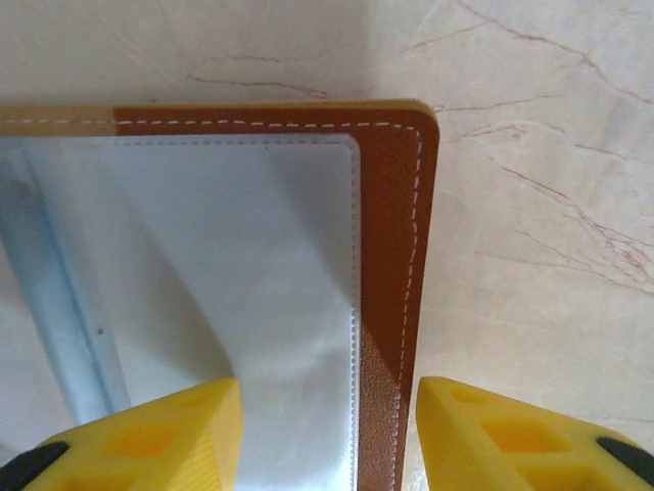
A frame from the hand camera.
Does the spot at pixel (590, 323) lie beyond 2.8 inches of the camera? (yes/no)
Yes

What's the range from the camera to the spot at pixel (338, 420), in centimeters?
10.9 centimeters

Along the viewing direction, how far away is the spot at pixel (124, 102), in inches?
3.0 inches

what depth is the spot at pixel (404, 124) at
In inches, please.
3.1 inches

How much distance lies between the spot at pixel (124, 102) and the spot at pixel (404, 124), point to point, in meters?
0.054 meters

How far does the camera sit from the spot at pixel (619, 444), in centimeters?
6.1 centimeters

